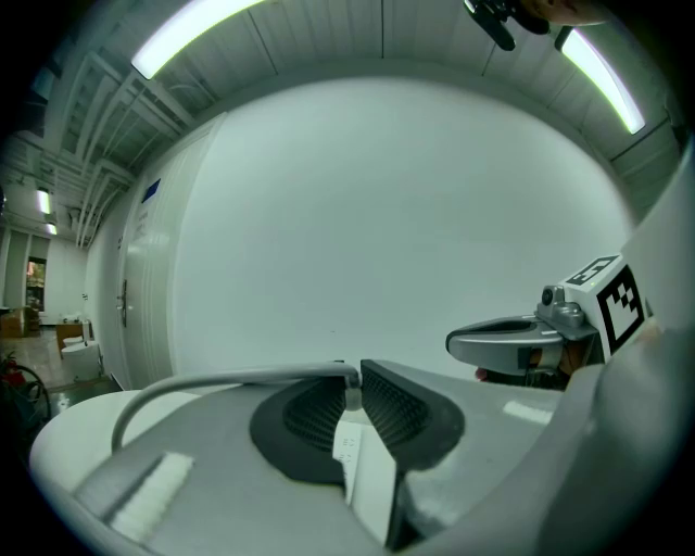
1. Give the 3D distance separating the spot at pixel (362, 197) and the spot at pixel (440, 215).
0.219 metres
2. i need the depth for the spot at pixel (440, 215)
0.396 metres
3. Checking: how far is the spot at pixel (441, 254) from my camera right now?
0.386 metres
4. Could you estimate how far the spot at pixel (379, 173) is from the camera?
0.424 metres
5. Find the distance between the spot at pixel (339, 243) and the camera.
0.417 metres
6. Depth to the spot at pixel (387, 213), please.
0.411 metres
7. From where this photo was taken, how far away is the spot at pixel (286, 260)?
0.428 metres
